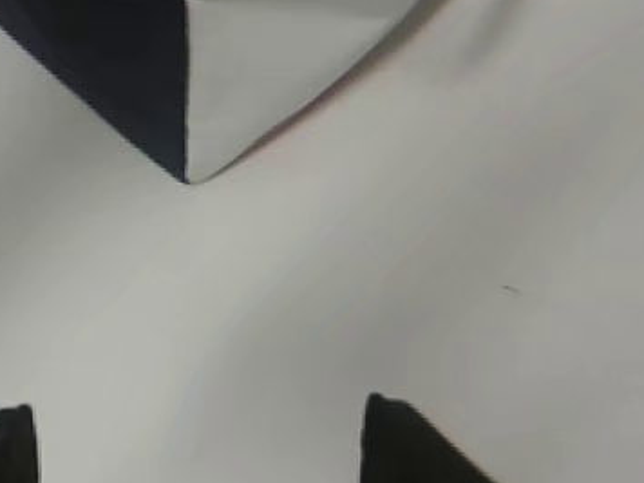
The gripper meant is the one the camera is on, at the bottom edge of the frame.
Figure out the distance from the fingertips to the bag near (198, 6).
A) 156 mm
B) 23 mm
C) 82 mm
D) 43 mm
A
